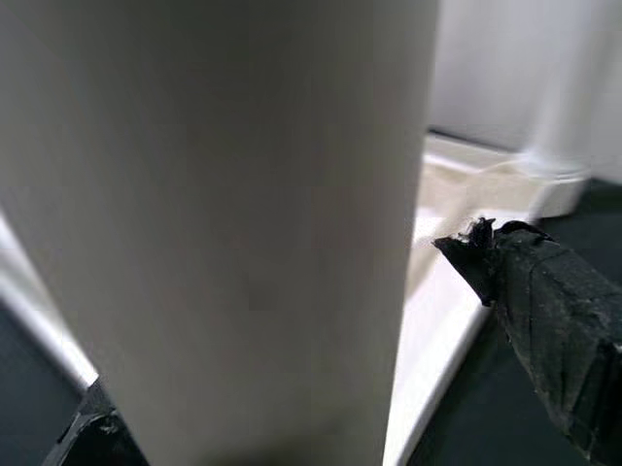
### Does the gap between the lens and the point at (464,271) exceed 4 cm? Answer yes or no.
Yes.

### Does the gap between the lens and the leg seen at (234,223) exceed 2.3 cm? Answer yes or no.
Yes.

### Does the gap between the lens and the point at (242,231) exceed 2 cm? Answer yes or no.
Yes.

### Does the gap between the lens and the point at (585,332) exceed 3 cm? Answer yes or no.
Yes.

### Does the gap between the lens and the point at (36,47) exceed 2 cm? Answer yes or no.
Yes.

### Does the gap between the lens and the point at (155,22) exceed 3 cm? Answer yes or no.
Yes.

